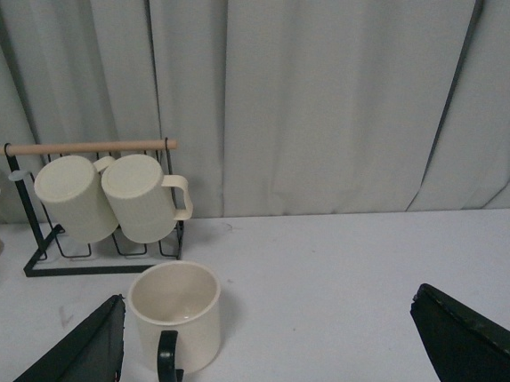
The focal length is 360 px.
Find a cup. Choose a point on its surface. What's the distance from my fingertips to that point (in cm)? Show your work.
Where the fingertips would meet: at (253, 296), depth ≈ 10.0 cm
Cup: at (174, 297), depth ≈ 42.4 cm
Forward = object depth - fingertip depth = 42.4 - 10.0 = 32.4 cm
Right of the fingertips ≈ -6.8 cm
Down from the fingertips ≈ 7.3 cm
Distance = √(forward² + right² + down²) = √(32.4² + (-6.8)² + 7.3²) = 33.9 cm
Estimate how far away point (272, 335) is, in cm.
41.8
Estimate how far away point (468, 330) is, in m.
0.08
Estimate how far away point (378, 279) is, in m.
0.51
